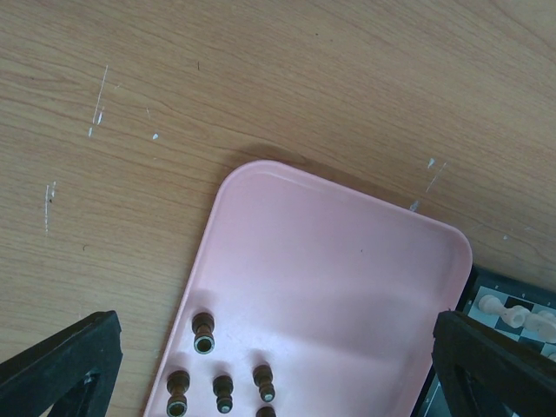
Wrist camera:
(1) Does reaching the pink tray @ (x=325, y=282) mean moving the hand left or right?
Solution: Right.
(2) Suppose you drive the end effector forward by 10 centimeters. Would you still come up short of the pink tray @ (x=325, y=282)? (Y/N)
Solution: Y.
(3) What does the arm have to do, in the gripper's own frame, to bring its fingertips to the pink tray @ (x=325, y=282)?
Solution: Right: 3.8 centimeters, then down: 9.4 centimeters, then forward: 14.9 centimeters.
